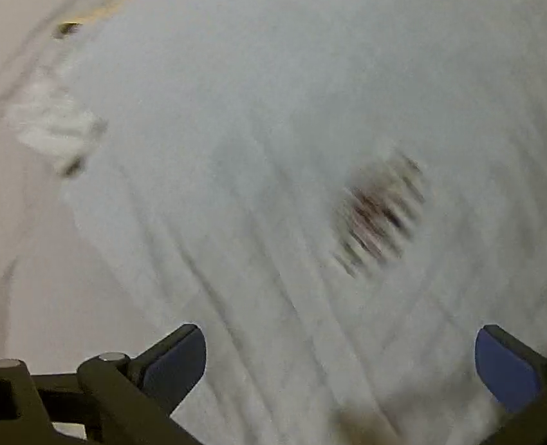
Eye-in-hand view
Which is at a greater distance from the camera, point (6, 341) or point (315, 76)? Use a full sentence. Of point (6, 341) and point (315, 76), the more remote from the camera is point (6, 341).
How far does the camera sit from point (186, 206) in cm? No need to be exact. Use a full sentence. Point (186, 206) appears at a camera distance of 30 centimeters.
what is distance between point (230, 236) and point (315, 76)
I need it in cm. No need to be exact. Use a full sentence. Going straight from point (230, 236) to point (315, 76) covers 11 centimeters.
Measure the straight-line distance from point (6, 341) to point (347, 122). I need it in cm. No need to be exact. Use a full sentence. The estimated distance from point (347, 122) to point (6, 341) is 37 centimeters.
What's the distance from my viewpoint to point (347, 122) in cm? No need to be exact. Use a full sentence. The z-distance from the camera to point (347, 122) is 26 centimeters.
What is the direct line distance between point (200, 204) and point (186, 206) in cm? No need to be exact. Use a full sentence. The distance separating point (200, 204) and point (186, 206) is roughly 1 centimeter.
